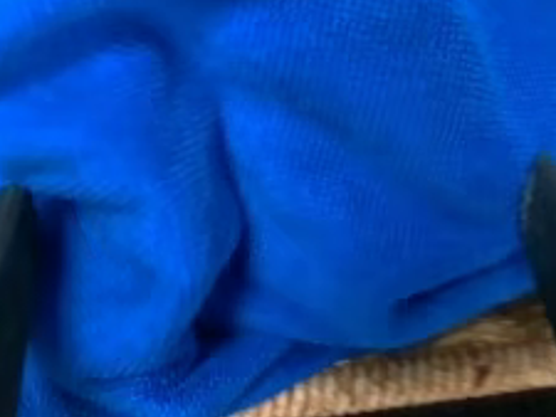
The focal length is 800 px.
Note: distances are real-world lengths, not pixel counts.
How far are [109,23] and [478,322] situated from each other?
0.09m

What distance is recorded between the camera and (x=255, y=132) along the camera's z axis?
10.6cm

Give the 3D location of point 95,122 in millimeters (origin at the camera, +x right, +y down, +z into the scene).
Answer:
(-24, -11, 101)

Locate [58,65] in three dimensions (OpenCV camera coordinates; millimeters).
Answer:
(-28, -18, 99)

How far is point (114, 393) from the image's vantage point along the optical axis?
0.12 meters

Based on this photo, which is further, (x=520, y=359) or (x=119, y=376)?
(x=520, y=359)

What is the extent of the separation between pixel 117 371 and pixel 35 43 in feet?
0.17

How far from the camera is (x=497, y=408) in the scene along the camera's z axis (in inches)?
8.64

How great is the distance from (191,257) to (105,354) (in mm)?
23

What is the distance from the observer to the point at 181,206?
0.11 metres

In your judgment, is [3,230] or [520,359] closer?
[3,230]

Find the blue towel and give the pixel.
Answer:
(255, 107)

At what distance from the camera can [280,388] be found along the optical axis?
0.447ft

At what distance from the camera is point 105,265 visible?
117 millimetres

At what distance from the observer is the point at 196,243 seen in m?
0.11

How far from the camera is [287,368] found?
0.445ft

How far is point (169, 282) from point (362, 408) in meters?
0.05
